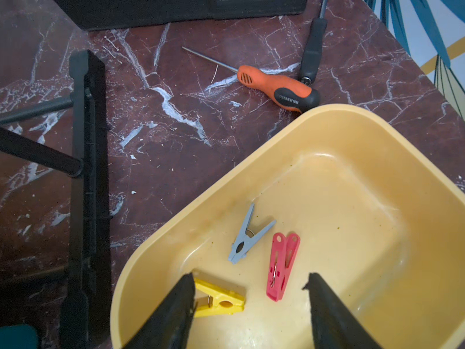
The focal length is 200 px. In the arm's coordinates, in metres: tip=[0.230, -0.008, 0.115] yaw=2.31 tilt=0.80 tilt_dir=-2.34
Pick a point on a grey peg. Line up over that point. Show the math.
Grey peg: at (249, 233)
Going straight down, the gripper lands at: (257, 264)
Error right in the picture ≈ -0.008 m
Error up in the picture ≈ 0.027 m
Picture right, in the arm's axes = (cos(yaw), sin(yaw)) = (cos(2.31), sin(2.31)) = (-0.674, 0.739)
Picture up, in the arm's axes = (-sin(yaw), cos(yaw)) = (-0.739, -0.674)
Move = error right × picture right + error up × picture up = -0.008 × (-0.674, 0.739) + 0.027 × (-0.739, -0.674) = (-0.015, -0.024) m
Goal = tip + move = (0.230, -0.008) + (-0.015, -0.024) = (0.215, -0.032) m
Distance to move = √((-0.015)² + (-0.024)²) = 0.028 m
Lined up already (within 0.02 m)? 0.028 ≥ 0.02, so no
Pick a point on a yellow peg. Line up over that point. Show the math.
Yellow peg: at (220, 297)
Going straight down, the gripper lands at: (257, 264)
Error right in the picture ≈ -0.034 m
Error up in the picture ≈ -0.025 m
Picture right, in the arm's axes = (cos(yaw), sin(yaw)) = (cos(2.31), sin(2.31)) = (-0.674, 0.739)
Picture up, in the arm's axes = (-sin(yaw), cos(yaw)) = (-0.739, -0.674)
Move = error right × picture right + error up × picture up = -0.034 × (-0.674, 0.739) + (-0.025) × (-0.739, -0.674) = (0.041, -0.008) m
Goal = tip + move = (0.230, -0.008) + (0.041, -0.008) = (0.271, -0.016) m
Distance to move = √(0.041² + (-0.008)²) = 0.042 m
Lined up already (within 0.02 m)? 0.042 ≥ 0.02, so no
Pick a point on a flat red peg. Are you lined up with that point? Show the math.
Flat red peg: at (280, 266)
Going straight down, the gripper lands at: (257, 264)
Error right in the picture ≈ 0.022 m
Error up in the picture ≈ 0.000 m
Picture right, in the arm's axes = (cos(yaw), sin(yaw)) = (cos(2.31), sin(2.31)) = (-0.674, 0.739)
Picture up, in the arm's axes = (-sin(yaw), cos(yaw)) = (-0.739, -0.674)
Move = error right × picture right + error up × picture up = 0.022 × (-0.674, 0.739) + 0.000 × (-0.739, -0.674) = (-0.015, 0.016) m
Goal = tip + move = (0.230, -0.008) + (-0.015, 0.016) = (0.215, 0.008) m
Distance to move = √((-0.015)² + 0.016²) = 0.022 m
Lined up (within 0.02 m)? 0.022 ≥ 0.02, so no
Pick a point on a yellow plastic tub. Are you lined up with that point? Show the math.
Yellow plastic tub: at (352, 126)
Going straight down, the gripper lands at: (257, 264)
Error right in the picture ≈ 0.086 m
Error up in the picture ≈ 0.108 m
Picture right, in the arm's axes = (cos(yaw), sin(yaw)) = (cos(2.31), sin(2.31)) = (-0.674, 0.739)
Picture up, in the arm's axes = (-sin(yaw), cos(yaw)) = (-0.739, -0.674)
Move = error right × picture right + error up × picture up = 0.086 × (-0.674, 0.739) + 0.108 × (-0.739, -0.674) = (-0.138, -0.009) m
Goal = tip + move = (0.230, -0.008) + (-0.138, -0.009) = (0.092, -0.017) m
Distance to move = √((-0.138)² + (-0.009)²) = 0.138 m
Lined up (within 0.02 m)? 0.138 ≥ 0.02, so no
